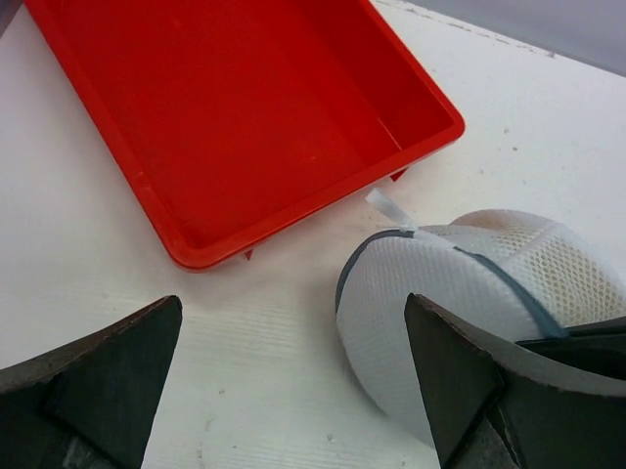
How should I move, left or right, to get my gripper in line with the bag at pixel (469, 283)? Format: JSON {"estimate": "right"}
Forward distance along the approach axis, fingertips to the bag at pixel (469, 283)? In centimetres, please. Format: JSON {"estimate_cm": 2.8}
